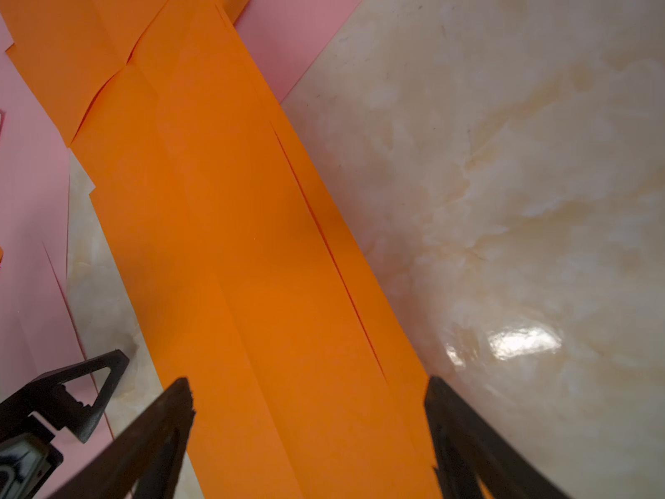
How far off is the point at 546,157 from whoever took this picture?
5 inches

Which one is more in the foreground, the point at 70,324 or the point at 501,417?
The point at 501,417

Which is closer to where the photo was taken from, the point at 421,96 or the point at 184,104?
The point at 421,96

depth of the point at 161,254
8 inches

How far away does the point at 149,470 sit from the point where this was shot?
3 inches

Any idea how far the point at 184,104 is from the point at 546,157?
8 inches

